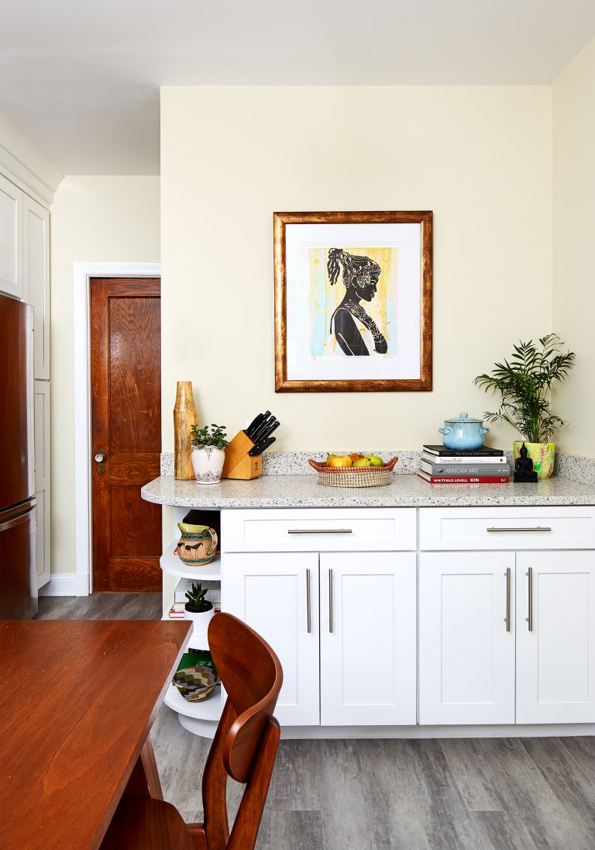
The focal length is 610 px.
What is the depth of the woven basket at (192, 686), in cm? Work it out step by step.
Edges: (172, 683), (219, 683)
True size ≈ 17.7 cm
Apparent size = 219 - 172 = 47 px
Depth = focal length × true size / apparent size = 610 × 17.7 / 47 = 229.7 cm
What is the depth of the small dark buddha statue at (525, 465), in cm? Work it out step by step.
Edges: (523, 442), (523, 482)
True size ≈ 16.4 cm
Apparent size = 482 - 442 = 40 px
Depth = focal length × true size / apparent size = 610 × 16.4 / 40 = 250.1 cm
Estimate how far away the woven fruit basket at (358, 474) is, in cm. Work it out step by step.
Edges: (308, 463), (397, 459)
True size ≈ 34.0 cm
Apparent size = √((397 - 308)² + (463 - 459)²) = 89 px
Depth = focal length × true size / apparent size = 610 × 34.0 / 89 = 233.0 cm
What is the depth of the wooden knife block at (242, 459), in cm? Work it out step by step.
Edges: (242, 429), (242, 480)
True size ≈ 21.1 cm
Apparent size = 480 - 429 = 51 px
Depth = focal length × true size / apparent size = 610 × 21.1 / 51 = 252.4 cm
